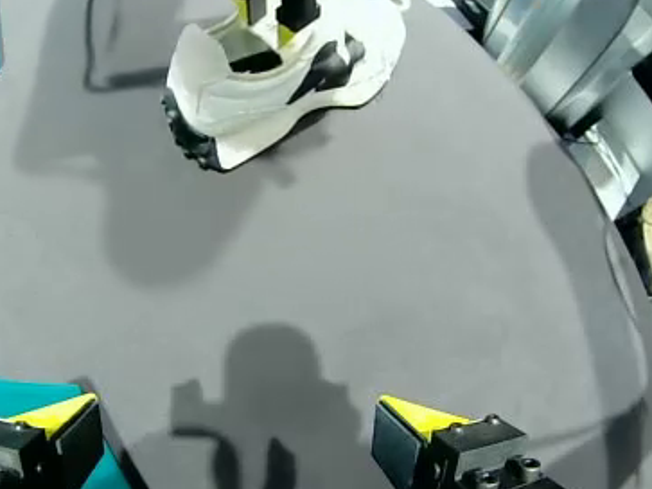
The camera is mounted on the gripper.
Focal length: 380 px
What's the camera's distance to point (421,259)? Tell me briefly.
=> About 12.9 in from the camera.
What's the camera's distance to point (87,40)? Tell me briefly.
=> About 13.6 in from the camera.
What's the camera's distance to point (514,62)? Tell me briefly.
=> About 27.4 in from the camera.
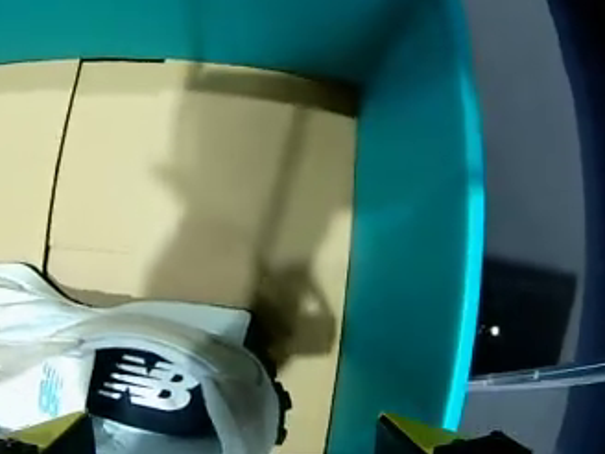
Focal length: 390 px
What's the camera's distance to point (316,251)? Tell me briefly.
=> About 10.7 in from the camera.
What's the camera's distance to point (377,401)? Tell me briefly.
=> About 7.7 in from the camera.
What's the camera's distance to point (74,41)? Tell me briefly.
=> About 8.7 in from the camera.
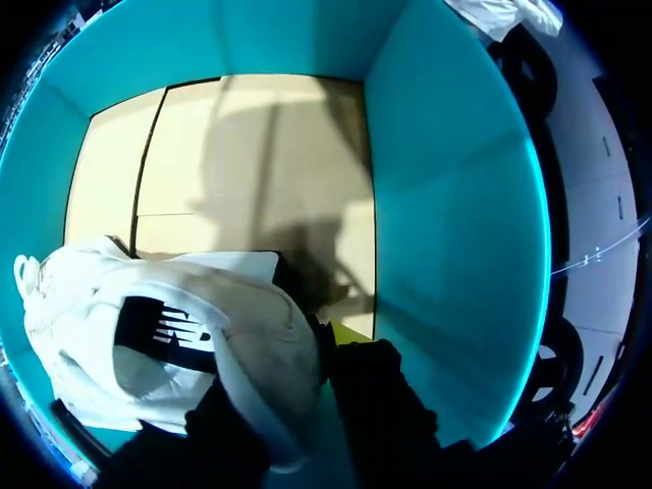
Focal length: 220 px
What's the camera's distance to point (268,200)? Tell me briefly.
=> About 6.4 in from the camera.
What's the camera's distance to point (321,235)? Tell me briefly.
=> About 6.6 in from the camera.
What's the camera's distance to point (343,258)? Tell me briefly.
=> About 6.7 in from the camera.
